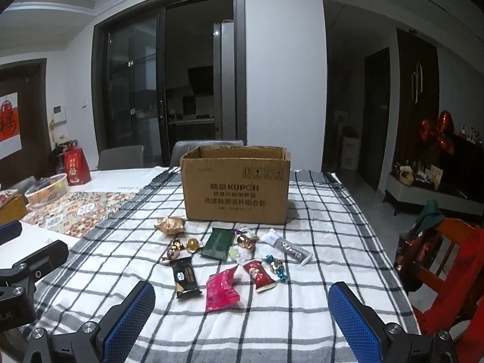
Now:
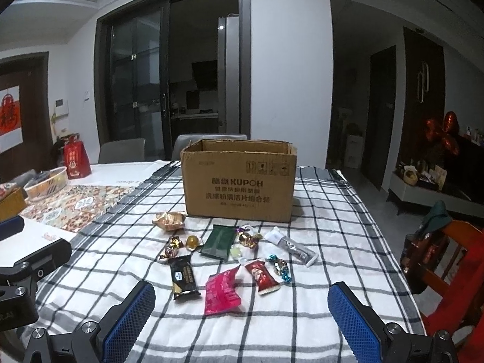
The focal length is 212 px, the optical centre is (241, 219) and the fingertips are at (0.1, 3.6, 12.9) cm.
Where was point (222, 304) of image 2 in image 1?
[222, 301]
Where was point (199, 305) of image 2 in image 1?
[201, 302]
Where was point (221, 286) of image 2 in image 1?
[221, 284]
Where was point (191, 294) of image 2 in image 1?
[192, 293]
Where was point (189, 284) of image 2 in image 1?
[191, 283]
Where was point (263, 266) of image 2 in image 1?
[260, 265]
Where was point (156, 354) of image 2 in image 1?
[161, 349]
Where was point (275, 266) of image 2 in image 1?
[272, 265]
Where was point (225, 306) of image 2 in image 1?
[225, 303]
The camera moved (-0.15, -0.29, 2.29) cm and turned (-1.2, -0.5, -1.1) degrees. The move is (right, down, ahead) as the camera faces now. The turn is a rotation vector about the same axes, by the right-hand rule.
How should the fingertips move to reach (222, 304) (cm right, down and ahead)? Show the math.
Match in image 1: (222, 301)
Lens distortion: small
Without the rotation = (222, 301) rotated by (1.2, 0.5, 1.1) degrees = (222, 296)
Disparity in y = 296 − 304 = -8 px, too small to triangulate
Depth ≈ 26.2 cm
Right of the camera ≈ -2.6 cm
Down from the camera ≈ 11.1 cm
From the fingertips = (right, down, depth) − fingertips = (-2.6, 11.1, 26.2) − (0.1, 3.6, 12.9) = (-2.7, 7.5, 13.3) cm
Would closing now pinch that exact spot? no
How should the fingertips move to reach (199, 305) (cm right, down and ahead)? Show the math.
Match in image 1: (201, 302)
Lens distortion: small
Without the rotation = (201, 302) rotated by (1.2, 0.5, 1.1) degrees = (202, 296)
Disparity in y = 296 − 305 = -9 px, too small to triangulate
Depth ≈ 27.8 cm
Right of the camera ≈ -5.9 cm
Down from the camera ≈ 12.1 cm
From the fingertips = (right, down, depth) − fingertips = (-5.9, 12.1, 27.8) − (0.1, 3.6, 12.9) = (-6.0, 8.5, 14.9) cm
Would closing now pinch that exact spot? no
